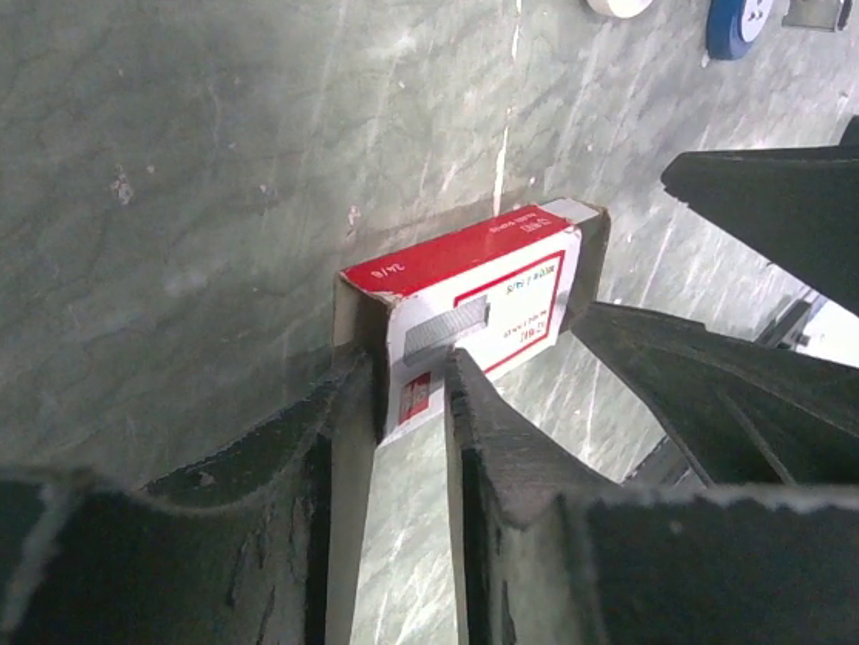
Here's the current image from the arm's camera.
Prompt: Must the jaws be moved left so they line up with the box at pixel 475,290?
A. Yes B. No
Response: B.

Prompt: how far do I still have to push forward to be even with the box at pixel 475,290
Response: 1.2 cm

